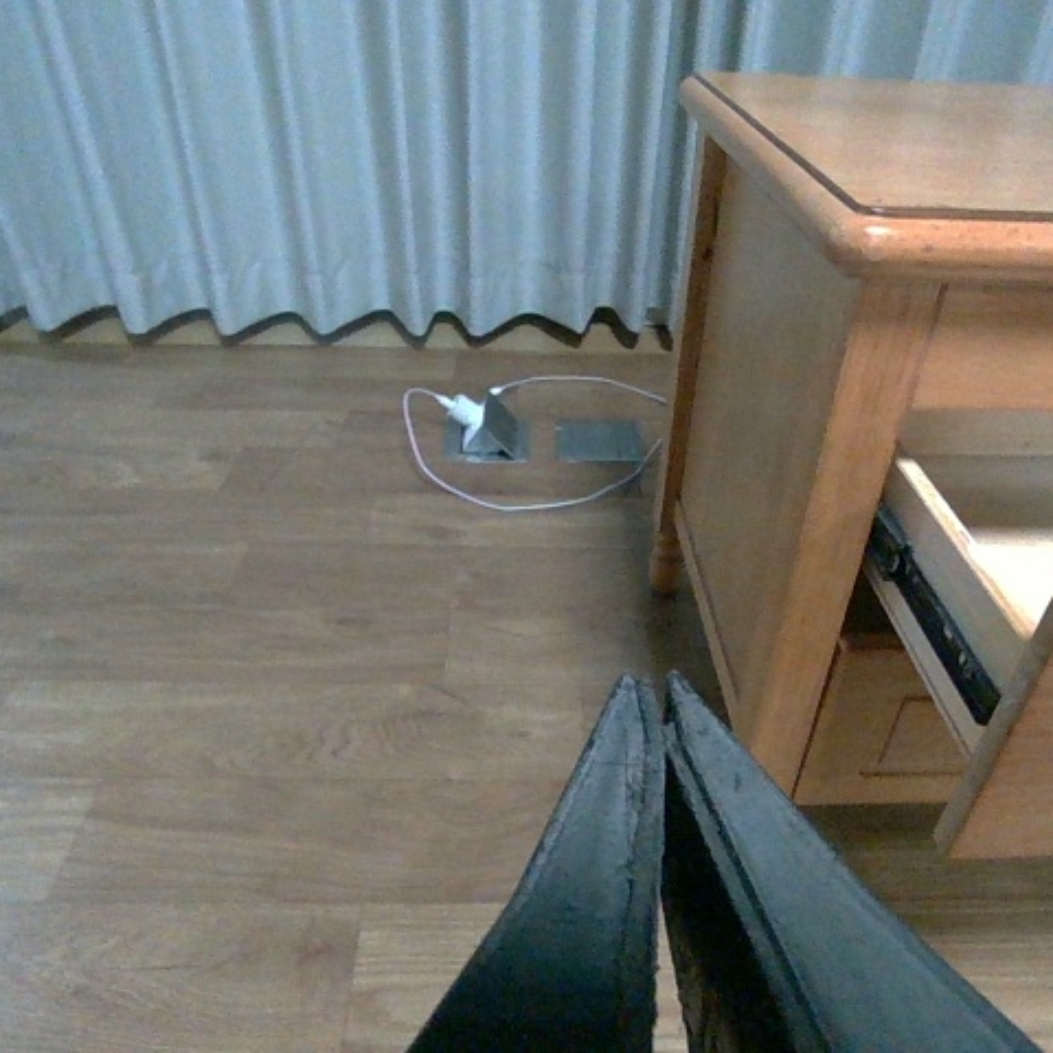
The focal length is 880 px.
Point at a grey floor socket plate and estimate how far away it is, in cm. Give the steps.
Pixel: (582, 439)
Opposite edges: (558, 442), (641, 442)
Span in the image = 641 - 558 = 83 px
Actual span ≈ 11.9 cm
Depth = focal length · actual span / span in the image = 880 · 11.9 / 83 = 126.2 cm
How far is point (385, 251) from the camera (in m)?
1.429
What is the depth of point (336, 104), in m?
1.292
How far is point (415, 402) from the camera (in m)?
1.329
